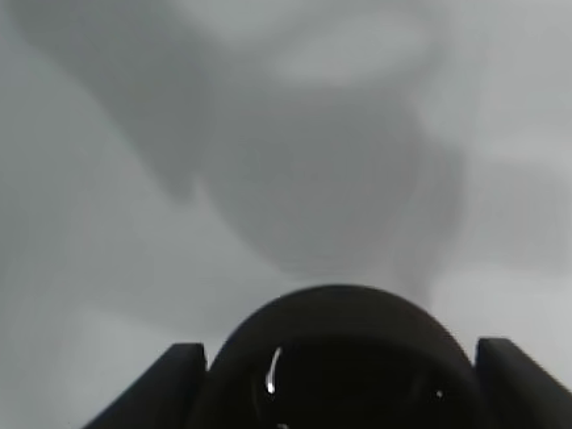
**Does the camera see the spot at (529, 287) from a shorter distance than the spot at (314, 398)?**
No.

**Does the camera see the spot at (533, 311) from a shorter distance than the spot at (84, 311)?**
Yes.

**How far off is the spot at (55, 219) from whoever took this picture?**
7.5 inches.

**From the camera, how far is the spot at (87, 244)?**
7.4 inches.

